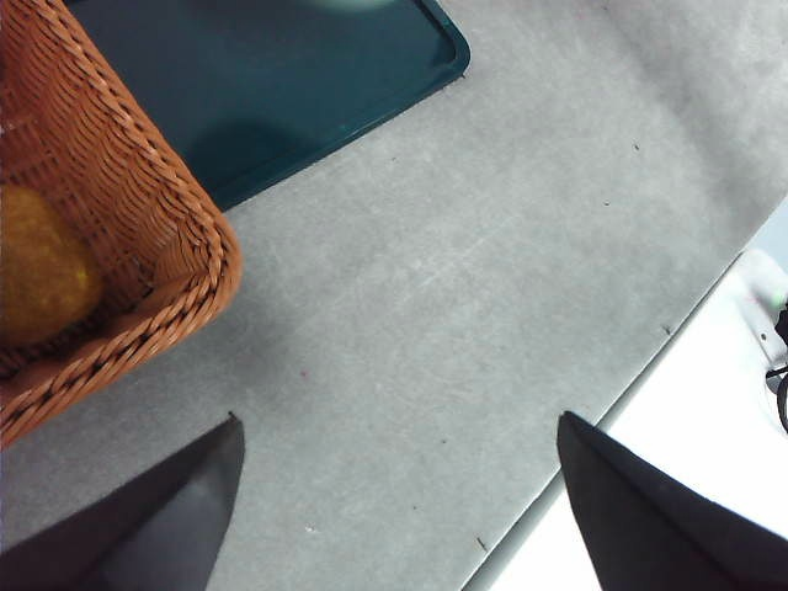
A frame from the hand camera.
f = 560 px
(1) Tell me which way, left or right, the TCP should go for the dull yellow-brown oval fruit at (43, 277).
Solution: Left.
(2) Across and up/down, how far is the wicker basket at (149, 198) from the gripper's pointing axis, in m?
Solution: 0.122 meters to the left / 0.021 meters up.
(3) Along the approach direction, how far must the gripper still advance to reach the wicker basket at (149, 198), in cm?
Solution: 16.3 centimeters.
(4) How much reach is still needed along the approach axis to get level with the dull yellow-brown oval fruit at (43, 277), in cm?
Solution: 11.6 centimeters.
